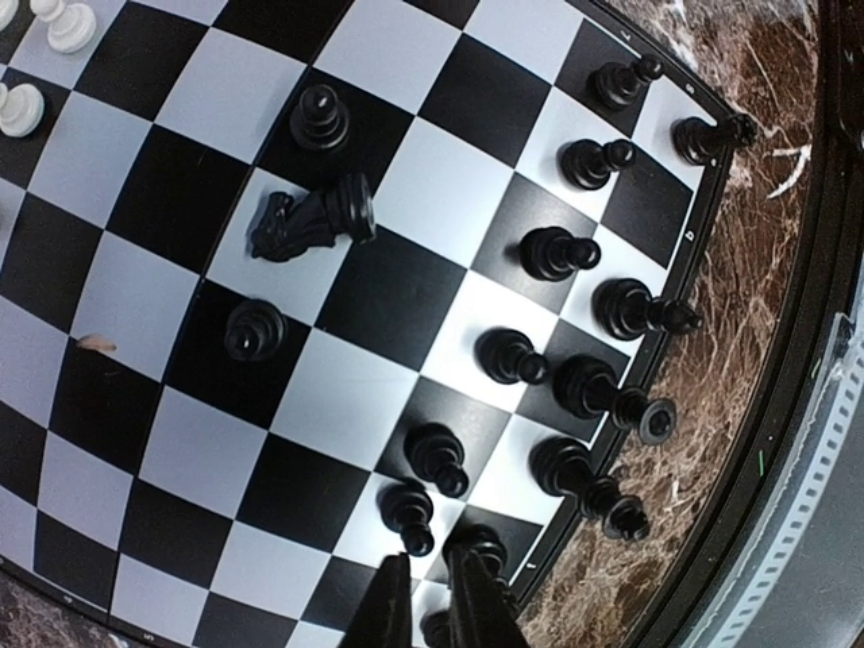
**will need to grip the black pawn located at column 554, row 253, how wide is it
(in centimeters) Format: JSON**
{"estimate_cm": 1.5}

**Please report the distance between the lens and the board located at column 191, row 489. (in centimeters) Format: JSON**
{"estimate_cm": 11.7}

**Tell me how far into the scene the black pawn located at column 554, row 253 sits, measured from the camera. (in centimeters) Format: JSON**
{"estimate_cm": 12.0}

